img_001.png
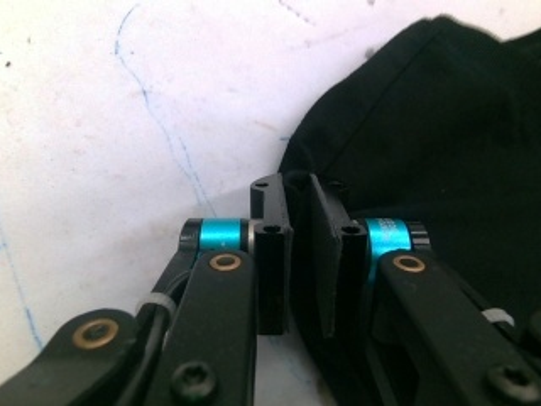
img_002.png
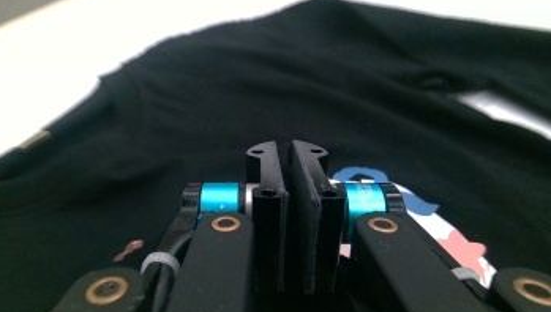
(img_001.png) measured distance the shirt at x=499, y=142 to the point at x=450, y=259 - 4.9 cm
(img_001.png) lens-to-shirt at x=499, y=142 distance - 12.3 cm
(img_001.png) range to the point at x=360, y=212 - 10.1 cm
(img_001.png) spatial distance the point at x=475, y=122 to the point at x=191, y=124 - 9.2 cm
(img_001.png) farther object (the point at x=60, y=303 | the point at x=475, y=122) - the point at x=475, y=122
